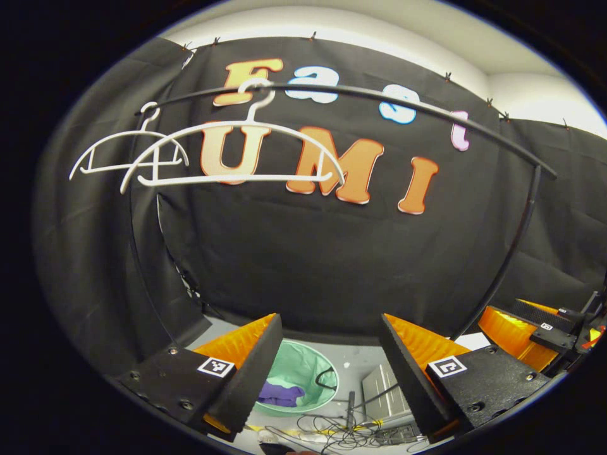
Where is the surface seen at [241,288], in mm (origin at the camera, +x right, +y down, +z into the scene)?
(-326, 346, 956)

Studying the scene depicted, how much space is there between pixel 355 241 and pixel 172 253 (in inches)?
35.24

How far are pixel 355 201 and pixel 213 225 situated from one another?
60.2cm

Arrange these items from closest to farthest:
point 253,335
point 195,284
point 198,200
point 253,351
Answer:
point 253,351 < point 253,335 < point 198,200 < point 195,284

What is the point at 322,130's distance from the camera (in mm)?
647

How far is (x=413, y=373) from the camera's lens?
0.204 ft

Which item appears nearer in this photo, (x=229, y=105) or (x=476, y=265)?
(x=229, y=105)

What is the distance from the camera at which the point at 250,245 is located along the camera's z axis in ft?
2.767

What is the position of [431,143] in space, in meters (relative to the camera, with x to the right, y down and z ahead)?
(0.505, -0.399, 0.637)

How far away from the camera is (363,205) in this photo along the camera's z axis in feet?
2.486

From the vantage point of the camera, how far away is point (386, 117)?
0.616m

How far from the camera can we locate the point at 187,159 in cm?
67.2

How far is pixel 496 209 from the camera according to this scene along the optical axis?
0.717m

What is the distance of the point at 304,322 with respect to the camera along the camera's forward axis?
1.063 m

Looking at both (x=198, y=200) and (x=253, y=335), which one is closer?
(x=253, y=335)

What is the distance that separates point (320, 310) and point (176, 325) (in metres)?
0.814

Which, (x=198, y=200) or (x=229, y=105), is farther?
(x=198, y=200)

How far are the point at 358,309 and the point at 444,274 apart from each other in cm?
53.5

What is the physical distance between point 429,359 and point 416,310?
123.2cm

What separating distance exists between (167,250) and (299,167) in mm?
770

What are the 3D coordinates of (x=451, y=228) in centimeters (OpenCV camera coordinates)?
(70.5, 0.1, 78.1)

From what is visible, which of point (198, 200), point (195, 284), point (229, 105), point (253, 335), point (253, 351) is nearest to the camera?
point (253, 351)

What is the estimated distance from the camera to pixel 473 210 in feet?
2.422
